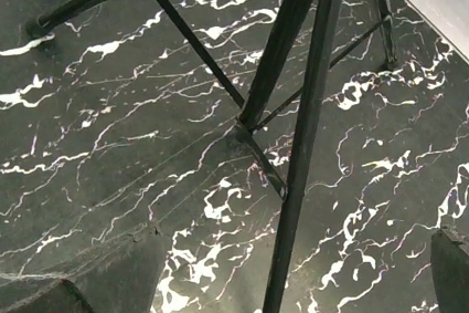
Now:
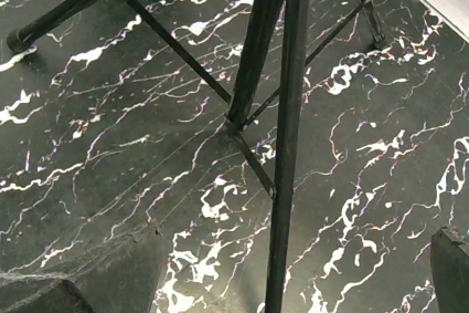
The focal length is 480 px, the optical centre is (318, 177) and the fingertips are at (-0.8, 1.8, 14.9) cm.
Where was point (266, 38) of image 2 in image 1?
[288, 42]
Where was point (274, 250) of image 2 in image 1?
[278, 253]
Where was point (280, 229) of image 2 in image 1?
[287, 232]
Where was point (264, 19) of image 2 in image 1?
[289, 23]
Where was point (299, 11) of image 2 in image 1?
[330, 13]
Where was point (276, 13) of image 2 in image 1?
[301, 18]
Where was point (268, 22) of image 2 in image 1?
[293, 26]
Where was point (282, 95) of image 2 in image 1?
[304, 96]
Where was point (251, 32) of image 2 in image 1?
[274, 35]
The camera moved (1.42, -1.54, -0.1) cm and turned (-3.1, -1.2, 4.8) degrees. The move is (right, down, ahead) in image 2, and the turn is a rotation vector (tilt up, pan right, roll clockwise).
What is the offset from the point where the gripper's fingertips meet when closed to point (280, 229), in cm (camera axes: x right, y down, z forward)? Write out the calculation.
Same point in image 1: (287, 232)
Lens distortion: small
Corrected for the turn = (287, 232) rotated by (3.1, 1.2, -4.8) degrees = (301, 208)
Disparity in x = 301 - 280 = 21 px
Pixels from centre = 301 - 318 = -17 px
Depth = (focal length * move right - pixels from centre * move ahead) / disparity = (480 * 1.42 - (-17) * (-0.1)) / 21 = (681.6 - 1.7) / 21 = 679.9 / 21 = 32.4 cm
Right of the camera = (x - centre x) * depth / focal length = (280 - 318) * 32.4 / 480 = -2.6 cm
Down from the camera = (y - centre y) * depth / focal length = (229 - 177) * 32.4 / 480 = 3.5 cm
Offset = (right, down, depth) - fingertips = (-2.6, 3.5, 32.4) - (-0.8, 1.8, 14.9) = (-1.8, 1.7, 17.5) cm
Is that point where the fingertips would close? no
